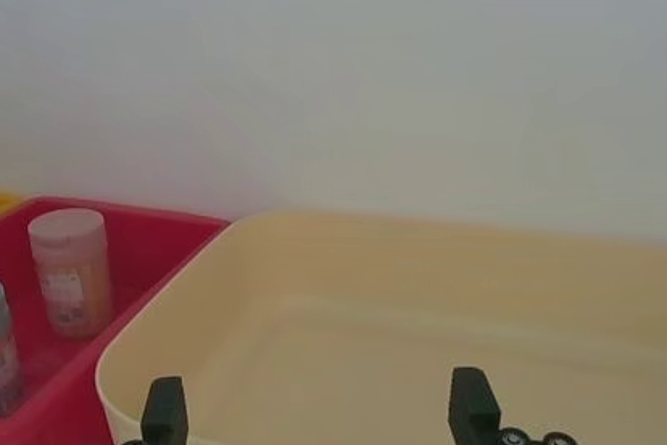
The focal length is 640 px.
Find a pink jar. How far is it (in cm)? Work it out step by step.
Pixel: (66, 237)
Edges: (64, 211), (81, 335)
Size in pixels = sqrt((81 - 64)^2 + (335 - 211)^2) = 125 px
Physical size ≈ 8.8 cm
Distance from the camera = focal length * physical size / size in pixels = 640 * 8.8 / 125 = 45.1 cm
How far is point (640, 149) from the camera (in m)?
0.387
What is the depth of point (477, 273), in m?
0.444
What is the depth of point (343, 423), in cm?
37.4
